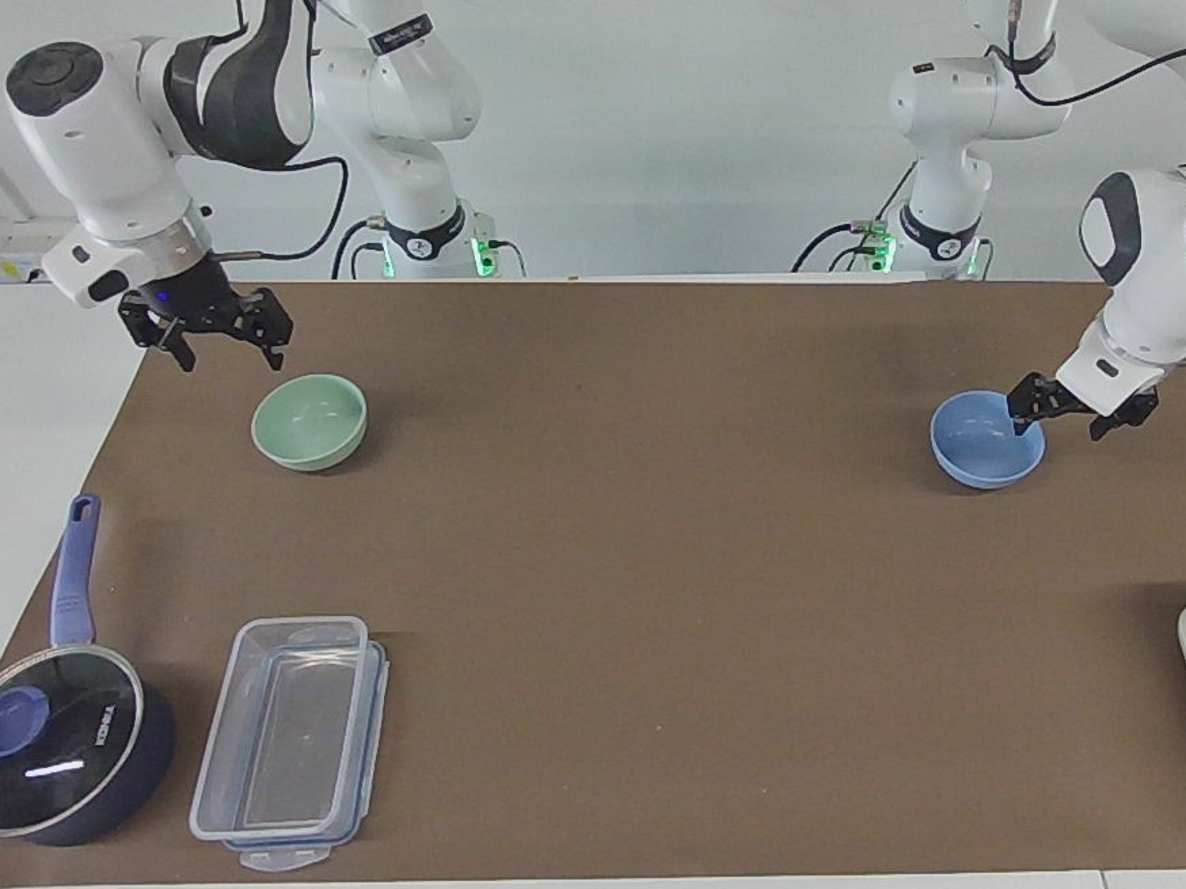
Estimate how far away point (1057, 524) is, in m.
1.015
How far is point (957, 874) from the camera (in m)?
0.787
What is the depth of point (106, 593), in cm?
93.6
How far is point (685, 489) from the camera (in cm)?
103.9
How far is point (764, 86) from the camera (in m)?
1.676
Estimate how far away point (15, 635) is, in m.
0.903
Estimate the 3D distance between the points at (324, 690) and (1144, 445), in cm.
103.5
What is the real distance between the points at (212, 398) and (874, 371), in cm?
89.2
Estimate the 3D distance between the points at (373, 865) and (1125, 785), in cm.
74.2
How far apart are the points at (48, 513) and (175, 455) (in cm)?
14.7
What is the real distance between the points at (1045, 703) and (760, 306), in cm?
64.7
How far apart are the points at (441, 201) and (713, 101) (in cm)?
70.1
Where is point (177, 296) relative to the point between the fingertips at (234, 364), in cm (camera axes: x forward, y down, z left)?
-13.6, -4.9, -2.2
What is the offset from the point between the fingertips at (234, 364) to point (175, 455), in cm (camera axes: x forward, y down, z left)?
15.3, 10.0, 15.7
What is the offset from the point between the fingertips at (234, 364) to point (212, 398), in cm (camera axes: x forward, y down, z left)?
20.8, 2.5, 14.1
